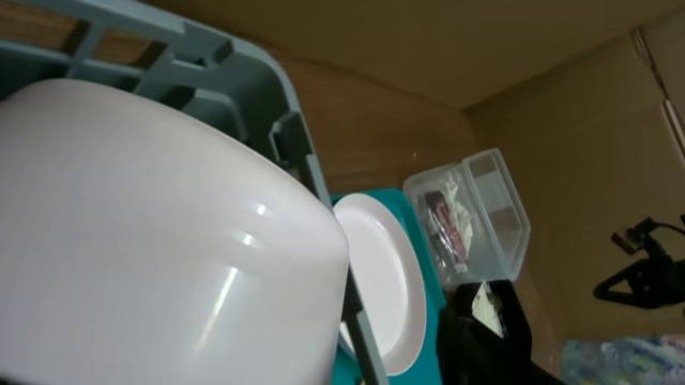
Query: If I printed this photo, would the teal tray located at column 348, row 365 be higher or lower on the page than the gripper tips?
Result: The teal tray located at column 348, row 365 is lower in the photo.
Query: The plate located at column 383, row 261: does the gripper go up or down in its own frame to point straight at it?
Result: You'd move down.
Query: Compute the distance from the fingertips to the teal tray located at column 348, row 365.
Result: About 9.9 in from the teal tray.
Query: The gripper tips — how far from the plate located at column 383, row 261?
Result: My estimate: 12.8 in.
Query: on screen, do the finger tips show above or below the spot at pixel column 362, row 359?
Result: In the photo, the finger tips are above the spot at pixel column 362, row 359.
